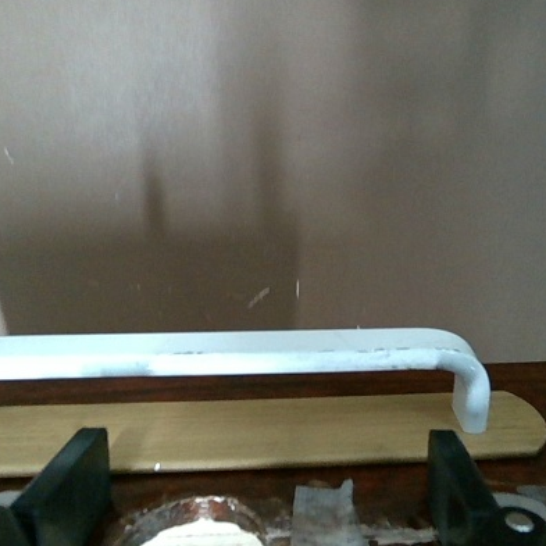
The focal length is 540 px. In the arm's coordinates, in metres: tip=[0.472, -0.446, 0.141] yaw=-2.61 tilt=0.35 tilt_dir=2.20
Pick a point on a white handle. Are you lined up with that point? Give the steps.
White handle: at (303, 352)
Going straight down, the gripper lands at: (269, 444)
Error right in the picture ≈ 0.011 m
Error up in the picture ≈ 0.027 m
Picture right, in the arm's axes = (cos(yaw), sin(yaw)) = (cos(-2.61), sin(-2.61)) = (-0.862, -0.507)
Picture up, in the arm's axes = (-sin(yaw), cos(yaw)) = (0.507, -0.862)
Move = error right × picture right + error up × picture up = 0.011 × (-0.862, -0.507) + 0.027 × (0.507, -0.862) = (0.004, -0.029) m
Goal = tip + move = (0.472, -0.446) + (0.004, -0.029) = (0.476, -0.475) m
Distance to move = √(0.004² + (-0.029)²) = 0.029 m
Lined up (within 0.02 m)? 0.029 ≥ 0.02, so no
